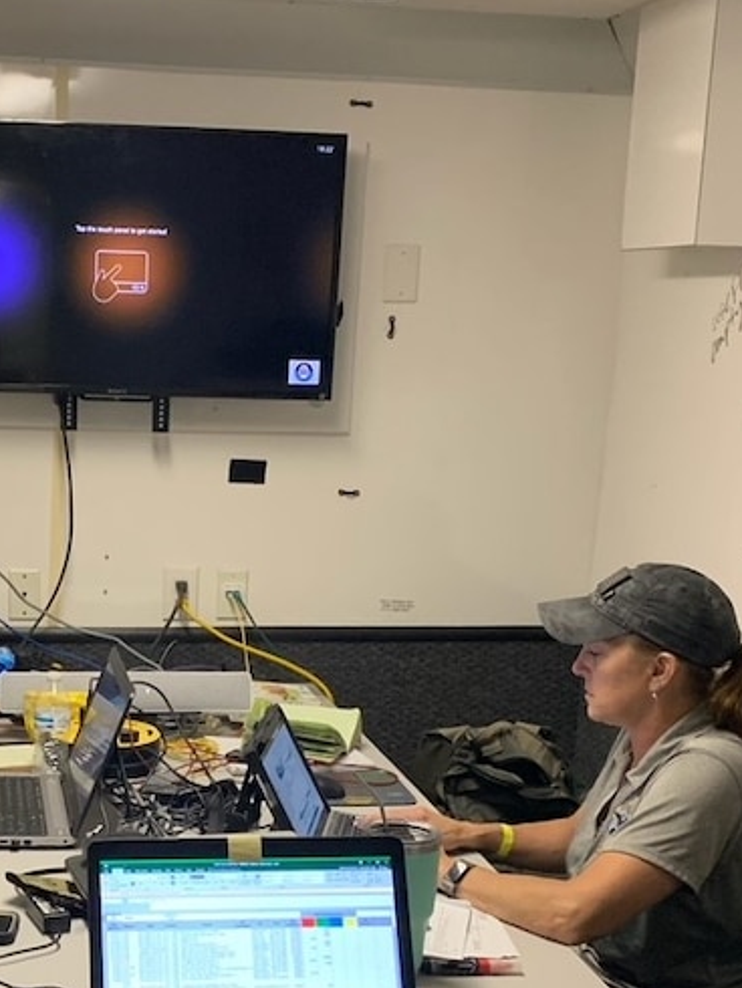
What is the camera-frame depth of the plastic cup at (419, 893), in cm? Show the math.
Edge pixels: (385, 822), (420, 964)
Physical span parallel to the image plane ≈ 19.8 cm
Apparent span = √((420 − 385)² + (964 − 822)²) = 146 px
Focal length ≈ 1560 px
Depth = focal length × physical span ÷ apparent span = 1560 × 19.8 ÷ 146 = 211.6 cm
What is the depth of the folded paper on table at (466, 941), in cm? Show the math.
Edge pixels: (422, 953), (520, 953)
Physical span parallel to the image plane ≈ 14.0 cm
Apparent span = 520 − 422 = 98 px
Depth = focal length × physical span ÷ apparent span = 1560 × 14.0 ÷ 98 = 222.9 cm
